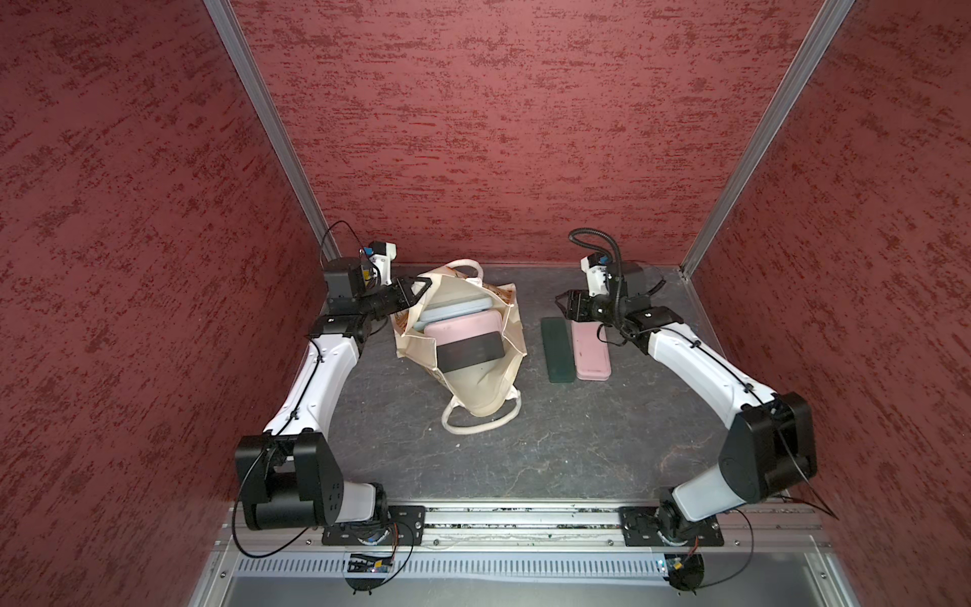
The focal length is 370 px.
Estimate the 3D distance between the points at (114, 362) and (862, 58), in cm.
136.0
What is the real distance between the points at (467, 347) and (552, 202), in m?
0.49
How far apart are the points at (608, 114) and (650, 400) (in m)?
0.72
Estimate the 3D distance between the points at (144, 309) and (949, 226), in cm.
124.2
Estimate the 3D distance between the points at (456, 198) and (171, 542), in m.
0.94
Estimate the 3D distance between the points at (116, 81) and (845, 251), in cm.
126.8
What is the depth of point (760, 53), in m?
0.79
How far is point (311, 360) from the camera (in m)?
0.53
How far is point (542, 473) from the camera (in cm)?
82.6
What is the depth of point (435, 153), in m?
0.95
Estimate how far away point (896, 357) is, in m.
0.62
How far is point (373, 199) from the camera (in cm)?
106.4
